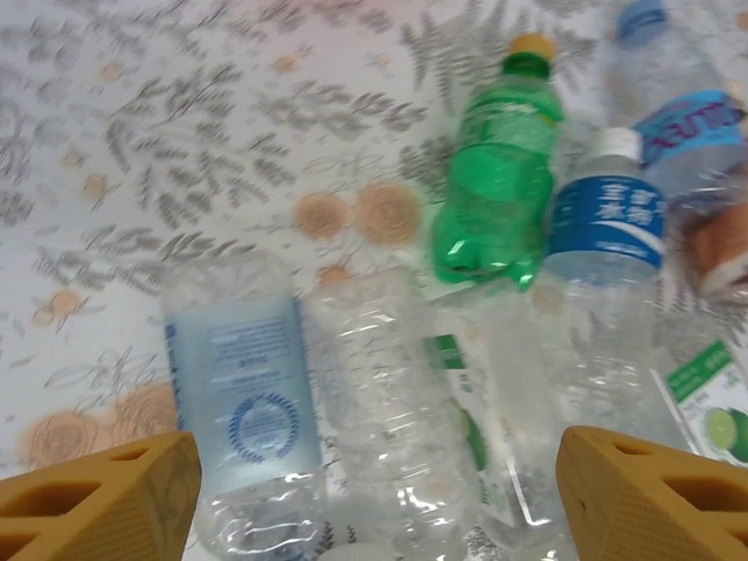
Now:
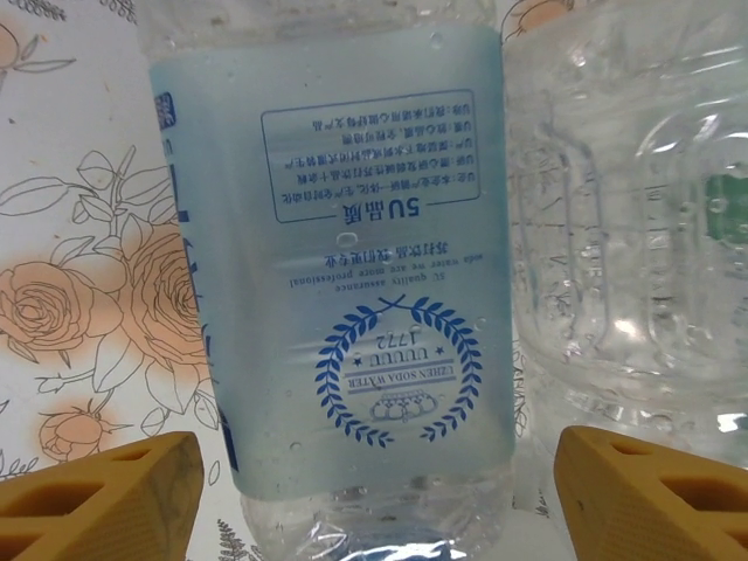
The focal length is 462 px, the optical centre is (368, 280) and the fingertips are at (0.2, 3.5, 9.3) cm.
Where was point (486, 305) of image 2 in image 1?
[297, 394]
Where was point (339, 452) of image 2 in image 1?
[240, 467]
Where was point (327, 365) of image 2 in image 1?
[233, 425]
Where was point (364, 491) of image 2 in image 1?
[253, 488]
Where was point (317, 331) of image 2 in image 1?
[229, 410]
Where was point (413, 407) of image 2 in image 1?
[271, 441]
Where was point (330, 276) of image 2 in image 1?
[234, 387]
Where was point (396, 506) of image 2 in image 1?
[269, 496]
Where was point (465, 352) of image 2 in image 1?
[290, 415]
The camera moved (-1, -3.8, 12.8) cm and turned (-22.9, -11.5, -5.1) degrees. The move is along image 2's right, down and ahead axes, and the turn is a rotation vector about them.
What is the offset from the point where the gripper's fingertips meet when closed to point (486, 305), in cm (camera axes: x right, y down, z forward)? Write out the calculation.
Match in image 1: (297, 394)
Lens distortion: small
Without the rotation = (297, 394) rotated by (22.9, 11.5, 5.1) degrees = (390, 203)
Shift in y = 203 - 305 = -102 px
Pixels from centre = 203 - 280 = -77 px
Depth = (focal length * move down - pixels from centre * move ahead) / shift = (462 * (-3.8) - (-77) * 12.8) / (-102) = (-1755.6 - (-985.6)) / (-102) = -770 / (-102) = 7.5 cm
Right of the camera = (x - centre x) * depth / focal length = (486 - 368) * 7.5 / 462 = 1.9 cm
Down from the camera = (y - centre y) * depth / focal length = (305 - 280) * 7.5 / 462 = 0.4 cm
Offset = (right, down, depth) - fingertips = (1.9, 0.4, 7.5) - (0.2, 3.5, 9.3) = (1.7, -3.1, -1.8) cm
If I closed now, would that point be between the fingertips? no
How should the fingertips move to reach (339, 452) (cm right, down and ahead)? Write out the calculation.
Match in image 1: (240, 467)
Lens distortion: small
Without the rotation = (240, 467) rotated by (22.9, 11.5, 5.1) degrees = (336, 263)
Shift in y = 263 - 452 = -189 px
Pixels from centre = 263 - 280 = -17 px
Depth = (focal length * move down - pixels from centre * move ahead) / shift = (462 * (-3.8) - (-17) * 12.8) / (-189) = (-1755.6 - (-217.6)) / (-189) = -1538 / (-189) = 8.1 cm
Right of the camera = (x - centre x) * depth / focal length = (339 - 368) * 8.1 / 462 = -0.5 cm
Down from the camera = (y - centre y) * depth / focal length = (452 - 280) * 8.1 / 462 = 3.0 cm
Offset = (right, down, depth) - fingertips = (-0.5, 3.0, 8.1) - (0.2, 3.5, 9.3) = (-0.7, -0.5, -1.2) cm
If I closed now, would that point be between the fingertips? yes
